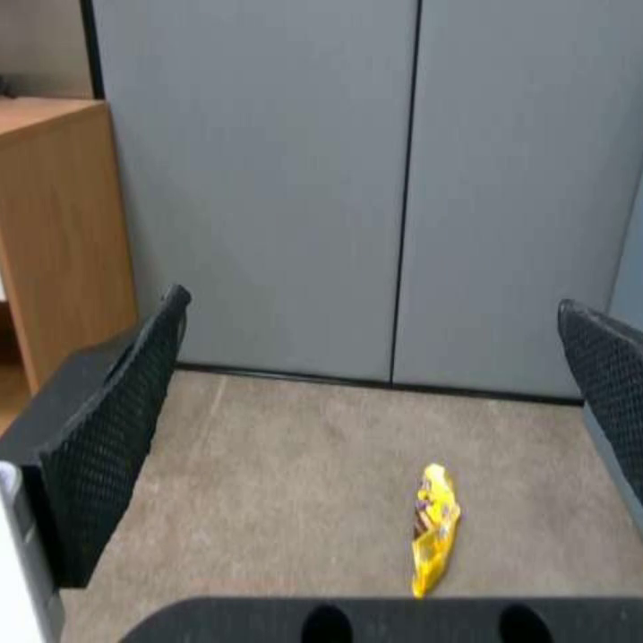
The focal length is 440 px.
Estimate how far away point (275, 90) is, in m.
0.78
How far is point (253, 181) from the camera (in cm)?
83.4
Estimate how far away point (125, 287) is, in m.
0.88
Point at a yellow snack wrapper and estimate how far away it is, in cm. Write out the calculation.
Pixel: (437, 510)
Edge pixels: (414, 530), (455, 533)
Span in pixels = sqrt((455 - 414)**2 + (533 - 530)**2) = 41 px
True span ~ 6.1 cm
Distance from the camera = focal length * true span / span in pixels = 440 * 6.1 / 41 = 65.5 cm
